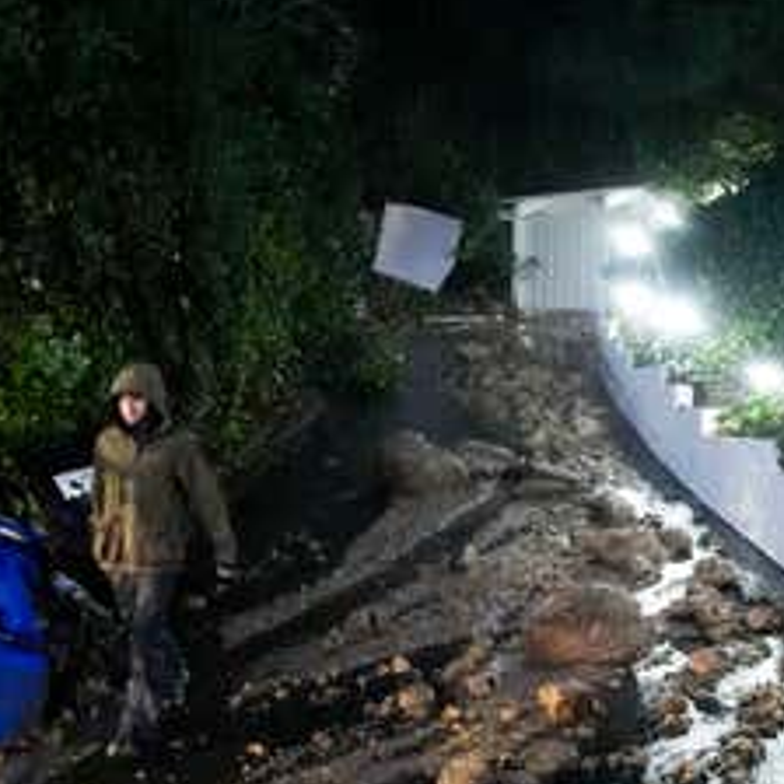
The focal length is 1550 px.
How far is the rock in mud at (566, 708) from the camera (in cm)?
687.1
